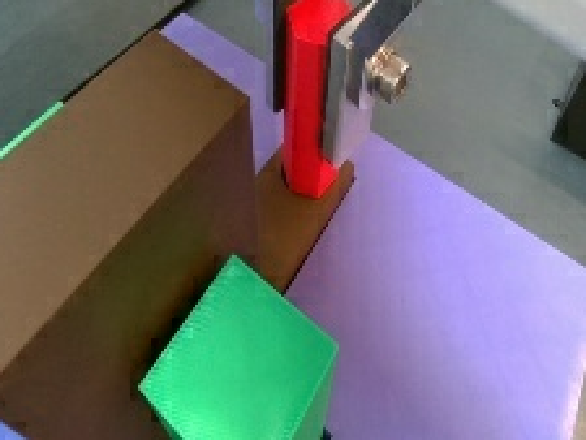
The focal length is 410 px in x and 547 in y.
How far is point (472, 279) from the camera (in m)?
0.156
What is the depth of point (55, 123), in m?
0.083
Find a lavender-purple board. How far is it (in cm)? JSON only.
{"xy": [464, 337], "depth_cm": 14.5}
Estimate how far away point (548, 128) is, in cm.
27.0
